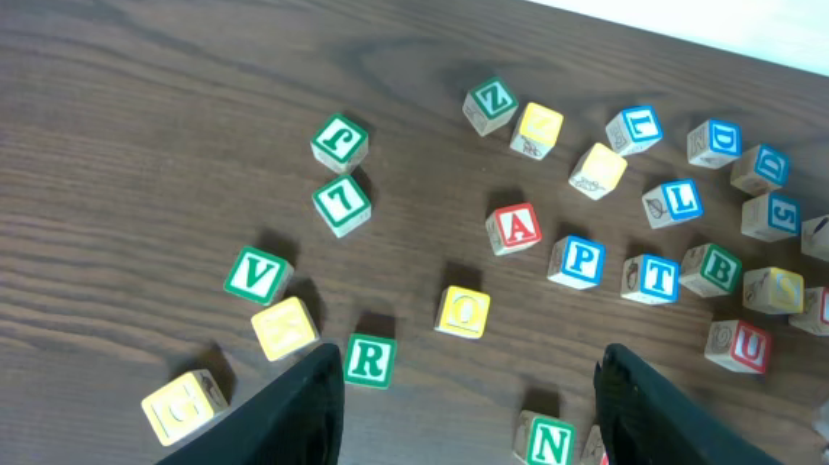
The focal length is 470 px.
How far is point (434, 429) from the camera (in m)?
0.320
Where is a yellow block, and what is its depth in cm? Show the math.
Pixel: (284, 328)
Endpoints: (272, 305), (294, 349)
Size in the image = sqrt((294 - 272)^2 + (349 - 305)^2) = 49 px
Physical size ≈ 3.1 cm
Distance = focal length * physical size / size in the image = 470 * 3.1 / 49 = 29.7 cm
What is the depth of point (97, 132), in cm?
33.3
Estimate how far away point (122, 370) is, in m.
0.295
